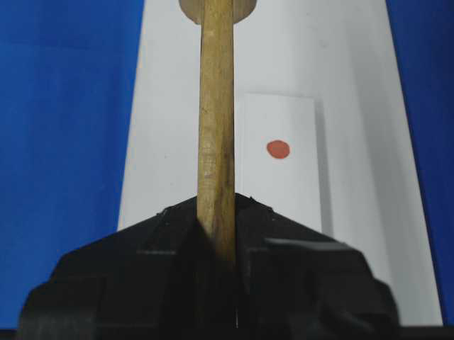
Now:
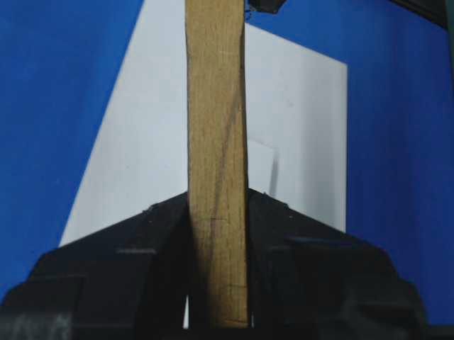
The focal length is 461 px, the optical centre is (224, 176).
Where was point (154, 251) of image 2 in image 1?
on the gripper
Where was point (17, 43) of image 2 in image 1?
[36, 68]
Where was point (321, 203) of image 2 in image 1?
[380, 146]
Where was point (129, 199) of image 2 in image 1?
[173, 191]
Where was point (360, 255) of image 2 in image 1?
on the gripper
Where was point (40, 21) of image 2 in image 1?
[52, 40]
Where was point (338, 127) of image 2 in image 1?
[383, 57]
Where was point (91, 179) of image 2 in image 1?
[133, 181]
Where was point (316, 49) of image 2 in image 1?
out of view
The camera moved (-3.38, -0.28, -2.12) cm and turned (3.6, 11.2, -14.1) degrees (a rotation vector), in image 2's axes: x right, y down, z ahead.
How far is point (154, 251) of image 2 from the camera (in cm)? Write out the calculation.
Match in image 1: it moves with the camera, so can't triangulate
Depth ≈ 9.4 cm
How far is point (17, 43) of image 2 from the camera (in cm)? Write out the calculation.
Match in image 1: (36, 68)
Lens distortion: small
Without the rotation = (36, 68) rotated by (-3.6, -11.2, 14.1) degrees = (-42, 31)
Shift in x = -42 - 17 = -59 px
Pixels from centre = -42 - 224 = -266 px
Depth = (focal length * move right - pixels from centre * move ahead) / shift = (461 * (-3.38) - (-266) * (-2.12)) / (-59) = (-1558.18 - 563.92) / (-59) = -2122.1 / (-59) = 36.0 cm
